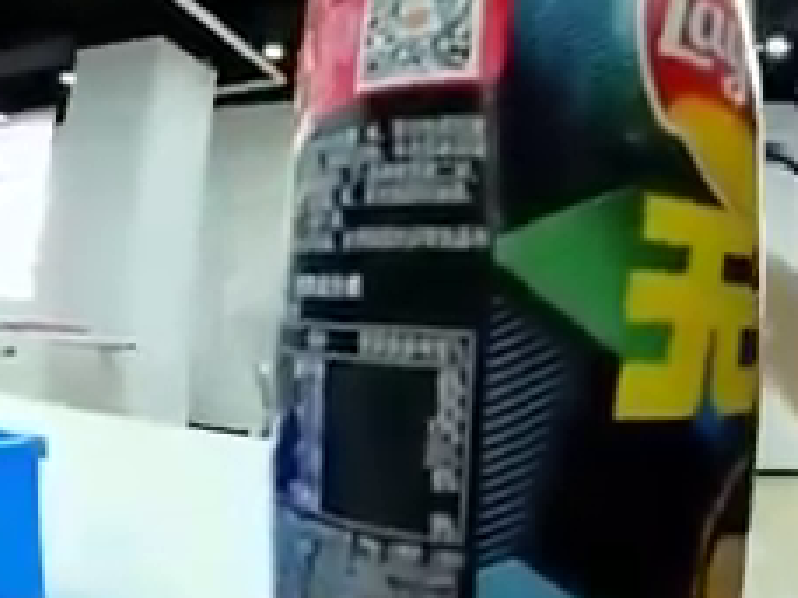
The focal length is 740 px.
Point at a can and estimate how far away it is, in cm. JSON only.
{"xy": [523, 278], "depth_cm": 6.9}
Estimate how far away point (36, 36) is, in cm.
412.3
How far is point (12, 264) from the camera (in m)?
4.55
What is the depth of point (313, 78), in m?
0.08
